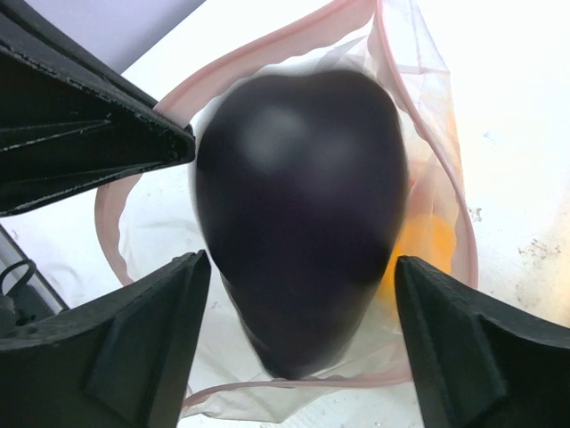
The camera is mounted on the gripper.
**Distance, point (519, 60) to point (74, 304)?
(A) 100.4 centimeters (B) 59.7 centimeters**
B

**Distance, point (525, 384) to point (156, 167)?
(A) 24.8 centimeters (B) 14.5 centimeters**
B

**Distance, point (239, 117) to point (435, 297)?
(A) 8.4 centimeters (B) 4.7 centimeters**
A

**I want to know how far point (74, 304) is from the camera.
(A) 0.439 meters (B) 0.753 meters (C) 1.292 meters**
A

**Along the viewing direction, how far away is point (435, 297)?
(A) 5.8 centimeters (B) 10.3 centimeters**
B

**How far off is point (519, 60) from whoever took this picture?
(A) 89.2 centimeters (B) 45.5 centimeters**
B

